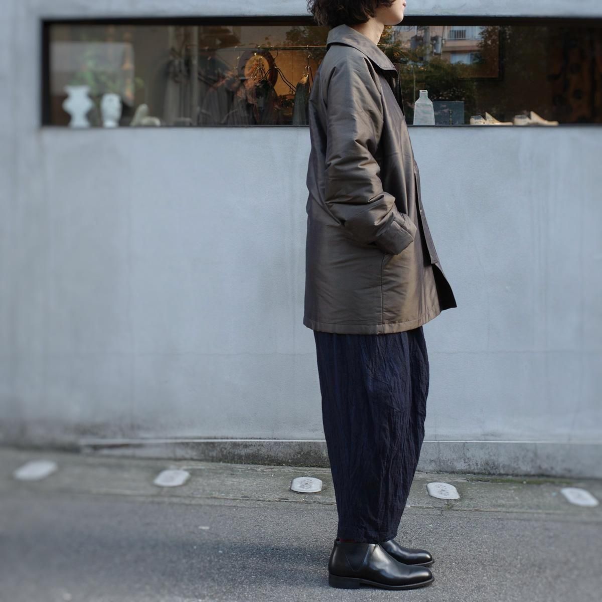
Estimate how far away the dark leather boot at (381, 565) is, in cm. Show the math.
Edges: (328, 569), (431, 572)
Actual size parallel to the image plane: about 27.9 cm
Size in pixels = sqrt((431 - 328)^2 + (572 - 569)^2) = 103 px
Focal length: about 650 px
Distance from the camera = focal length * actual size / size in pixels = 650 * 27.9 / 103 = 176.1 cm
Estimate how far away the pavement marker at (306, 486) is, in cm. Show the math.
Edges: (290, 485), (322, 485)
Actual size parallel to the image plane: about 13.7 cm
Size in pixels = 322 - 290 = 32 px
Distance from the camera = focal length * actual size / size in pixels = 650 * 13.7 / 32 = 278.3 cm
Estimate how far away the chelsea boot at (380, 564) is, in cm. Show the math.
Edges: (328, 564), (432, 573)
Actual size parallel to the image plane: about 28.1 cm
Size in pixels = sqrt((432 - 328)^2 + (573 - 564)^2) = 104 px
Distance from the camera = focal length * actual size / size in pixels = 650 * 28.1 / 104 = 175.6 cm
